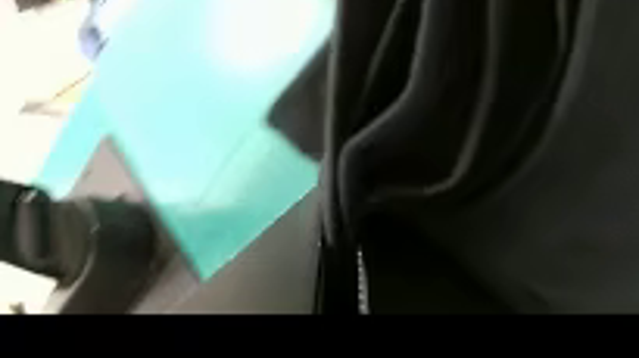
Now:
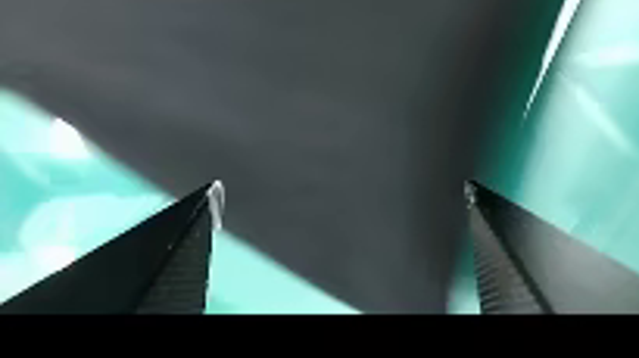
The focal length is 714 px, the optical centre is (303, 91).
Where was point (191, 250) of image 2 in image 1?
on the gripper
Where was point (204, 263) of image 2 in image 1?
on the gripper
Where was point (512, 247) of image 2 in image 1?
on the gripper
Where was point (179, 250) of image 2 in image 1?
on the gripper
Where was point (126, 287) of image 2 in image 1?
on the gripper
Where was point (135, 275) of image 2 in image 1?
on the gripper
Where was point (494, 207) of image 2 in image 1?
on the gripper
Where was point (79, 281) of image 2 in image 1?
on the gripper
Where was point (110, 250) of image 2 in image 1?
on the gripper
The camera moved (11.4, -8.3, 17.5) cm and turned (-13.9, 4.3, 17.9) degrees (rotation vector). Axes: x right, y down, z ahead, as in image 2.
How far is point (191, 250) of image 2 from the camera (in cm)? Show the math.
Same point in image 1: it moves with the camera, so can't triangulate
Depth ≈ 14.3 cm
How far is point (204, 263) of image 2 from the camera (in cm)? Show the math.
Same point in image 1: it moves with the camera, so can't triangulate
Depth ≈ 15.4 cm
